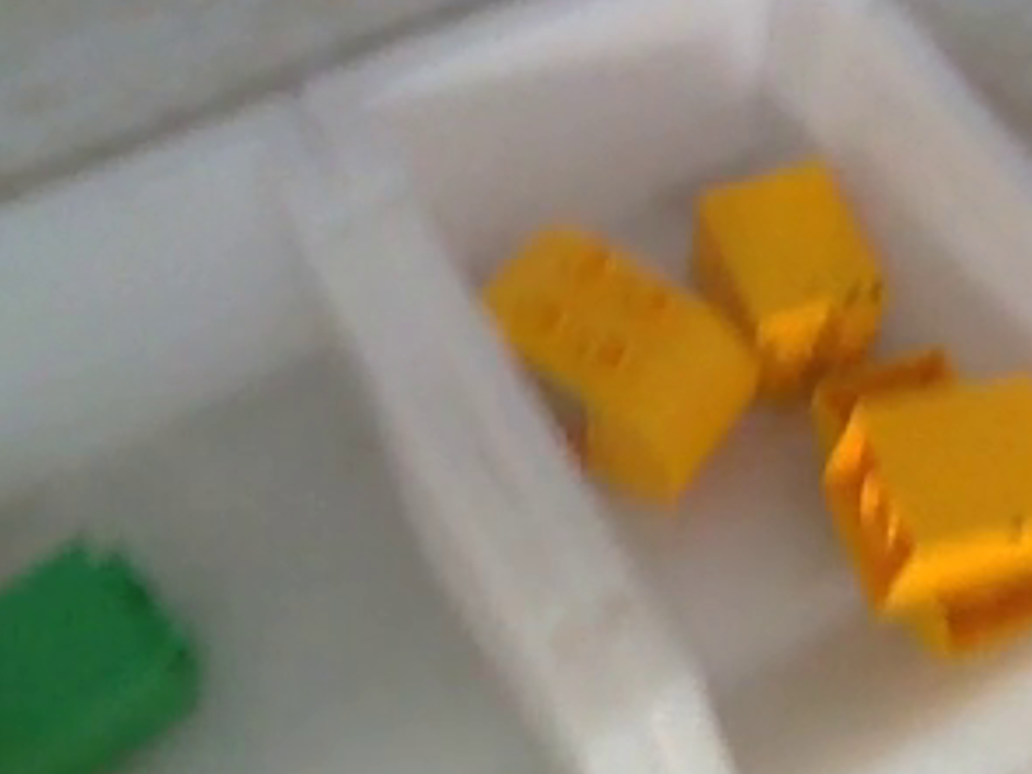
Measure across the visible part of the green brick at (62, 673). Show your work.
True size ~ 4.4 cm
Endpoints: (4, 587), (125, 768)
Size in pixels = sqrt((125 - 4)**2 + (768 - 587)**2) = 218 px
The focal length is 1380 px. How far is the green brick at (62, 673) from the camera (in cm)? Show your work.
Depth = focal length * true size / size in pixels = 1380 * 4.4 / 218 = 27.9 cm
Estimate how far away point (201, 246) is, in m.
0.28
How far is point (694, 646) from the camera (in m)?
0.29
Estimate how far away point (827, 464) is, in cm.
30.3
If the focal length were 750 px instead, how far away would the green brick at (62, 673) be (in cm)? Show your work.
Depth = focal length * true size / size in pixels = 750 * 4.4 / 218 = 15.1 cm
